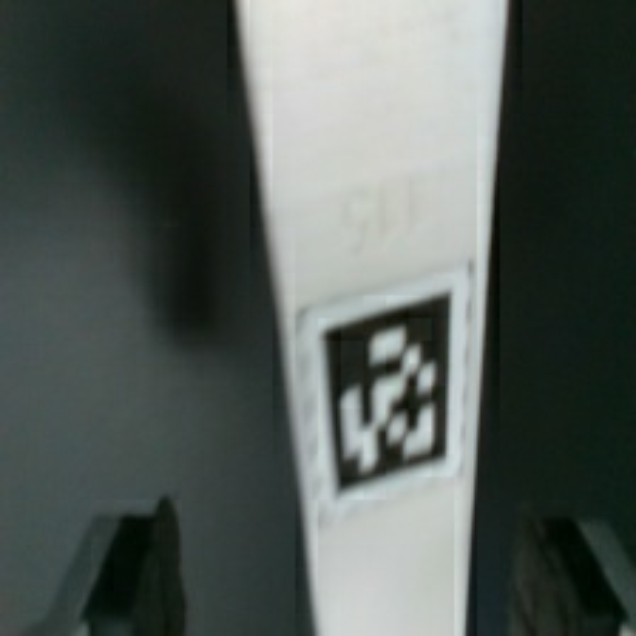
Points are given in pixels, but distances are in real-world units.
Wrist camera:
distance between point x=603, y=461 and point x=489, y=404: 4.7 cm
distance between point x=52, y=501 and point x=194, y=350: 4.3 cm
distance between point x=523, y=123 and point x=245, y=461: 8.5 cm
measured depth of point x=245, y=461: 12.0 cm
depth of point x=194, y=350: 10.8 cm
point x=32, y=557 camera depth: 11.7 cm
